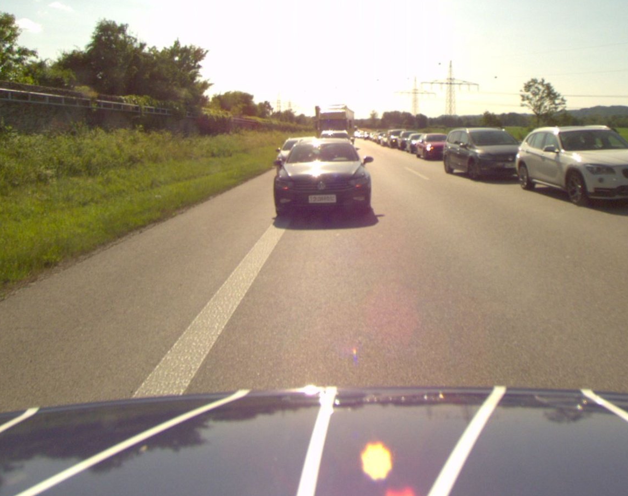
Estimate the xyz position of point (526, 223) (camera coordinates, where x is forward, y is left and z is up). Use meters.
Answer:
(8.55, -3.68, 0.43)

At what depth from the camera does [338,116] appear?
38.7m

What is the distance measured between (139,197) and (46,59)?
1265 centimetres

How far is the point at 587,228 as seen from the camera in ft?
26.2

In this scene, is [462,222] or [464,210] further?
[464,210]

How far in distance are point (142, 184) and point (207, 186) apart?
1937mm

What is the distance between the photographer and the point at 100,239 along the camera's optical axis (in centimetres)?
845

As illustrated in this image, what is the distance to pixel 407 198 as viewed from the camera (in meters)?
12.3

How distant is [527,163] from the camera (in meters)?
11.7

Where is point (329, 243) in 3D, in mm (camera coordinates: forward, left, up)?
(7784, -254, 108)

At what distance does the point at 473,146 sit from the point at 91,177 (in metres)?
11.4

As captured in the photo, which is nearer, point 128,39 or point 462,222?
point 462,222

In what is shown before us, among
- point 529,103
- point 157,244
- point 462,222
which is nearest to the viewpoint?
point 157,244

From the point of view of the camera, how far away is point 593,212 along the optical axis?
9.35 meters

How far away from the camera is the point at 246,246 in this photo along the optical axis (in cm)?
777

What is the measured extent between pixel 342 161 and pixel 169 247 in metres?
4.64

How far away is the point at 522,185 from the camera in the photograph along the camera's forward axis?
1234 cm

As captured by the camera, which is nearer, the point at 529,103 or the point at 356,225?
the point at 356,225

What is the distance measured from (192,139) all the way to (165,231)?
1796 cm

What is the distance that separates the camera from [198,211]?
37.8 feet

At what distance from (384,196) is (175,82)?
1713cm

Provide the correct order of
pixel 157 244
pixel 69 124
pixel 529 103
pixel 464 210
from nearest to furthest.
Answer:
pixel 157 244 → pixel 464 210 → pixel 69 124 → pixel 529 103

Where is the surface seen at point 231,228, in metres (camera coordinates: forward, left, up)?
(9.15, 1.46, 0.38)
